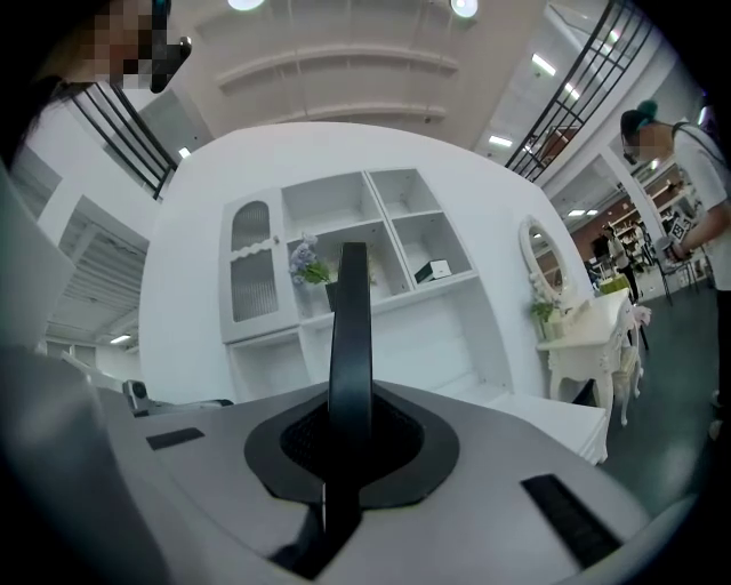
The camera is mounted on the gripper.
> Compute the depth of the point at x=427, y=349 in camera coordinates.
It's about 31 inches away.
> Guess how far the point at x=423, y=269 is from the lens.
I'd say 27 inches.
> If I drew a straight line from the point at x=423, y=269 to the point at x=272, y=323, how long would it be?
24 inches or so.
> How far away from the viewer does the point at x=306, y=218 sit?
It's roughly 37 inches from the lens.
